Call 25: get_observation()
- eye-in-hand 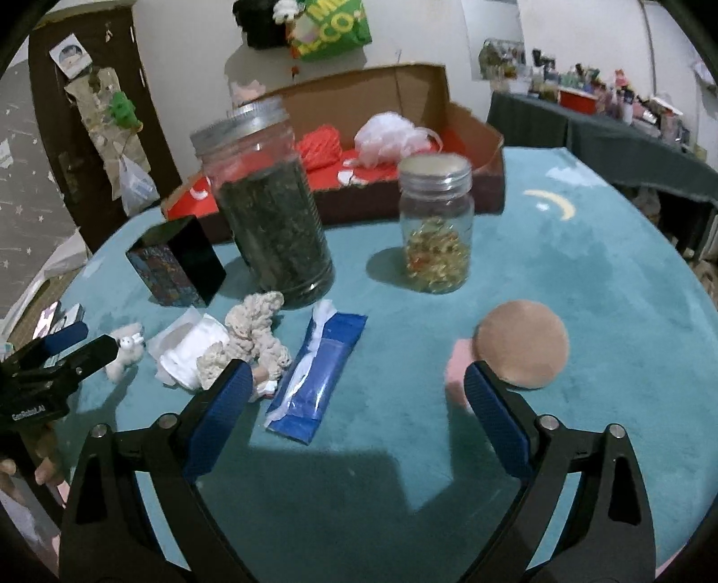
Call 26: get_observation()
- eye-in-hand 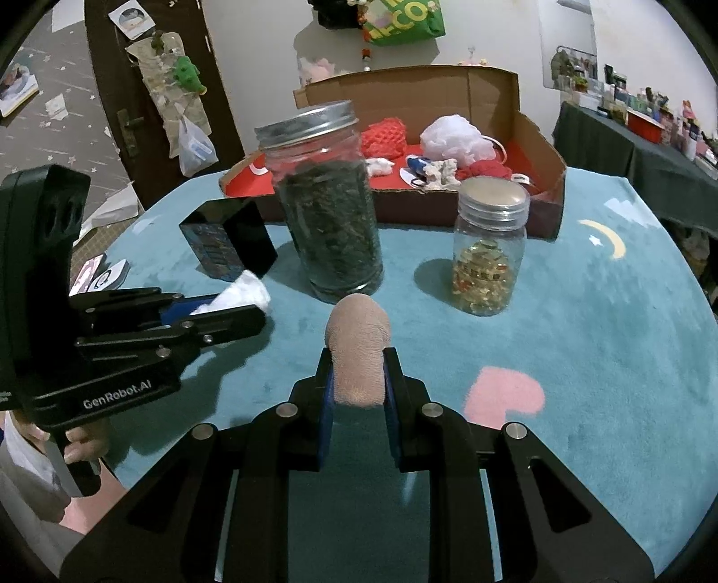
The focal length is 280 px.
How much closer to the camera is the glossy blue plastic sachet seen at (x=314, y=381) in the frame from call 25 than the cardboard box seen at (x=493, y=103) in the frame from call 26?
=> 193 mm.
